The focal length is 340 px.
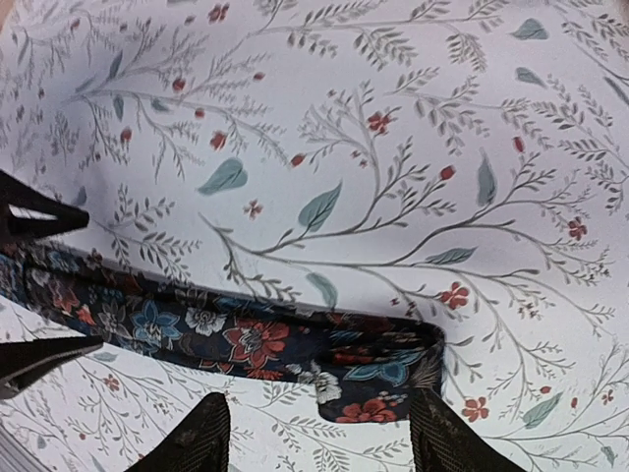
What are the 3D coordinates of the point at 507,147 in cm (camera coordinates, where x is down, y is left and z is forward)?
(-5.0, -11.1, 16.9)

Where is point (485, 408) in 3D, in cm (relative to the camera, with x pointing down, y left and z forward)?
(10.8, -10.4, 16.9)

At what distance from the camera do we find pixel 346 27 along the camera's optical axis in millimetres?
184

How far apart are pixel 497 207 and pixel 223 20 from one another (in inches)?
8.53

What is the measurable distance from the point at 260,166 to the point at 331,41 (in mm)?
90

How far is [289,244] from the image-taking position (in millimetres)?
188

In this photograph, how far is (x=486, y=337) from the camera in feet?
0.56

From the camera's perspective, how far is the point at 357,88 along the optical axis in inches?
7.19

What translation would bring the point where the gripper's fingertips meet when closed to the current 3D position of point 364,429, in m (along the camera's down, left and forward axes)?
(0.068, -0.028, 0.087)

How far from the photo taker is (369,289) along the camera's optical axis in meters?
0.18

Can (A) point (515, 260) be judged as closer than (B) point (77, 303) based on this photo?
Yes

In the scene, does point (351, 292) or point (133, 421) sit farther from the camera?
point (133, 421)

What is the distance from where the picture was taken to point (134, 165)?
0.671 ft

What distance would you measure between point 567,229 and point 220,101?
0.751 feet

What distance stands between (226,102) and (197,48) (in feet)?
0.18

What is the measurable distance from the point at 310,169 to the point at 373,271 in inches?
2.64

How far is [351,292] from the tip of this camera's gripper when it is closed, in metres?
0.09

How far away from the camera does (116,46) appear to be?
0.692ft

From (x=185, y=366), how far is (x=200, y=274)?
0.06m

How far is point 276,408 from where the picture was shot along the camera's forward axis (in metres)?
0.19

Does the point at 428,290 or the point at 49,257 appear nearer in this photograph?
the point at 428,290

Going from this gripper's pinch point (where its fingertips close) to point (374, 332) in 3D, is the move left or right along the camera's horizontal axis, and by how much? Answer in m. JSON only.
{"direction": "right", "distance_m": 0.030}

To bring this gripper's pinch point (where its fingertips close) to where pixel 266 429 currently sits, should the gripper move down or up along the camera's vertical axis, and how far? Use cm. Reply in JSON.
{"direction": "down", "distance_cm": 7.4}

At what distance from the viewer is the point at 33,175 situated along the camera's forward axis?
224 mm

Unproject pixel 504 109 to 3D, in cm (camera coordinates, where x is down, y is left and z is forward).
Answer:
(-7.4, -11.2, 16.9)
